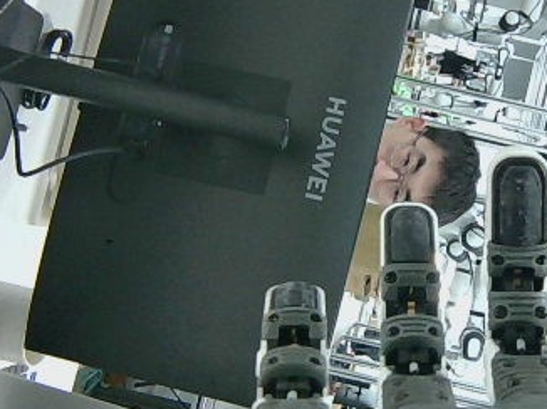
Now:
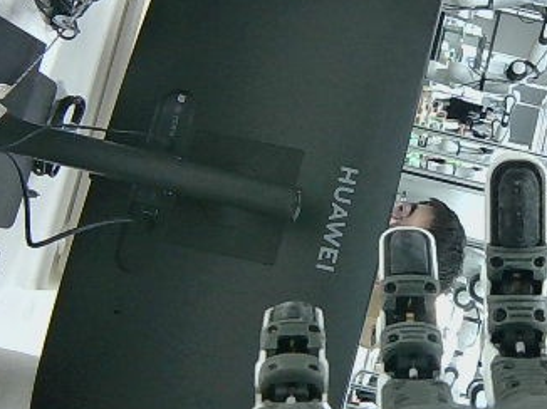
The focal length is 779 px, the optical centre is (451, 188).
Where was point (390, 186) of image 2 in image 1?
[378, 116]
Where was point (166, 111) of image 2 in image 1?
[154, 42]
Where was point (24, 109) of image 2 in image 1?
[10, 37]
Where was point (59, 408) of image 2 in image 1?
[54, 336]
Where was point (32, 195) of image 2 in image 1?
[22, 128]
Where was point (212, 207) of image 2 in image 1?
[201, 137]
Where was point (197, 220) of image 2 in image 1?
[186, 151]
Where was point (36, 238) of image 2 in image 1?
[26, 168]
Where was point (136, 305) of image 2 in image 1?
[128, 235]
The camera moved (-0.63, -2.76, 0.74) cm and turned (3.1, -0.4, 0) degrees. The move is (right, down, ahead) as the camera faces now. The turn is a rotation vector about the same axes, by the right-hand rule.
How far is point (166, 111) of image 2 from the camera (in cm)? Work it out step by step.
In image 1: (154, 42)
Lens distortion: small
With the camera's turn undone = (154, 42) rotated by (-3.1, 0.4, 0) degrees = (163, 86)
Disparity in y = 86 − 111 = -25 px
Pixels from centre = 86 − 188 = -102 px
Depth = (focal length × move down − pixels from centre × move ahead) / disparity = (779 × (-2.76) − (-102) × 0.74) / (-25) = (-2150.04 − (-75.48)) / (-25) = -2074.56 / (-25) = 83.0 cm
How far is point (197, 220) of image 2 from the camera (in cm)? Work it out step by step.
In image 1: (186, 151)
Lens distortion: small
With the camera's turn undone = (186, 151) rotated by (-3.1, 0.4, 0) degrees = (192, 193)
Disparity in y = 193 − 220 = -27 px
Pixels from centre = 193 − 188 = 5 px
Depth = (focal length × move down − pixels from centre × move ahead) / disparity = (779 × (-2.76) − 5 × 0.74) / (-27) = (-2150.04 − 3.7) / (-27) = -2153.74 / (-27) = 79.8 cm
